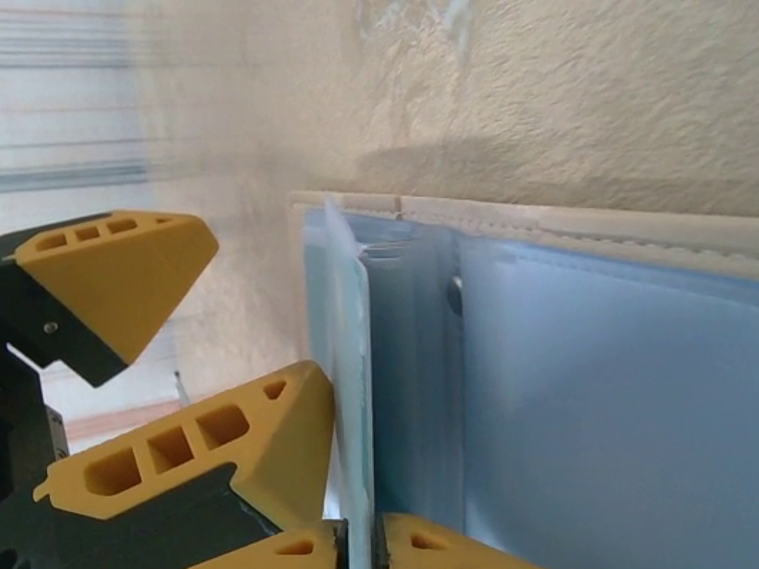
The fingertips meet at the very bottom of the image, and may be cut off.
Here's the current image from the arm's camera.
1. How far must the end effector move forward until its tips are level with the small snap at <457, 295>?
Around 0.9 inches
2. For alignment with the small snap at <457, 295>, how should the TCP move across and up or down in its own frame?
Right by 0.6 inches and up by 1.4 inches
